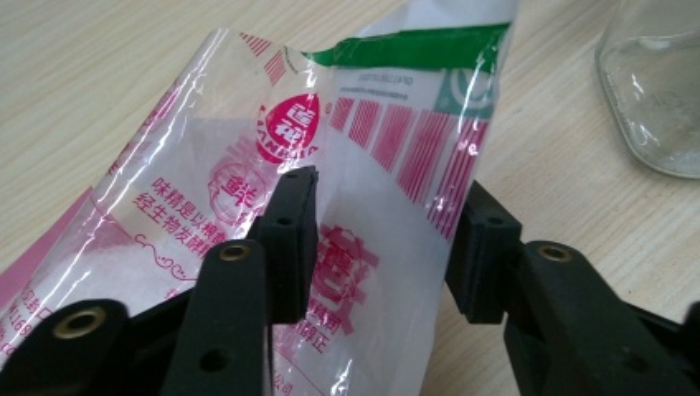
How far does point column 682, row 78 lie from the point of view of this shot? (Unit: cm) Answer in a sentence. Point column 682, row 78 is at a depth of 13.8 cm.
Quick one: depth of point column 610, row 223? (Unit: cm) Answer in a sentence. The estimated depth of point column 610, row 223 from the camera is 12.4 cm.
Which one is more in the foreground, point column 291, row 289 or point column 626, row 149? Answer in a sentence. Between point column 291, row 289 and point column 626, row 149, the one that comes first in depth is point column 291, row 289.
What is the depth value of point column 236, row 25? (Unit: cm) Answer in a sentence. Point column 236, row 25 lies at roughly 21.2 cm from the camera.
